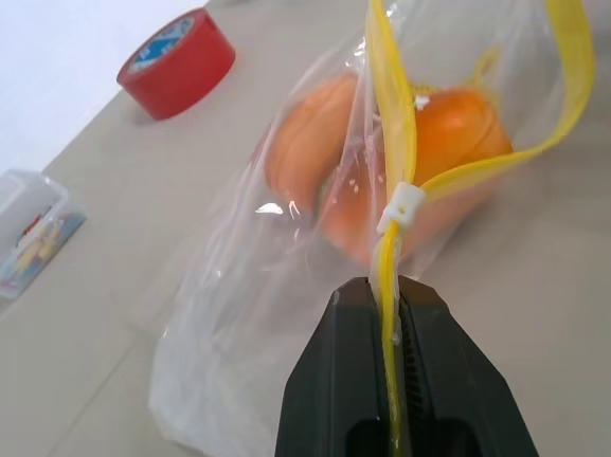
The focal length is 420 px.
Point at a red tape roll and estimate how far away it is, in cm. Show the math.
Position in the image: (186, 57)
Edge pixels: (138, 101), (219, 29)
Size in the image = √((219 − 138)² + (101 − 29)²) = 108 px
Real size ≈ 10.1 cm
Distance from the camera = focal length × real size ÷ size in the image = 420 × 10.1 ÷ 108 = 39.3 cm
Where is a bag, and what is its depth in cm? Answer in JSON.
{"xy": [450, 94], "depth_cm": 14.0}
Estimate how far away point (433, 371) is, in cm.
6.4
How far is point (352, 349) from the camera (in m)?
0.067
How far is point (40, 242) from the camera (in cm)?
32.5
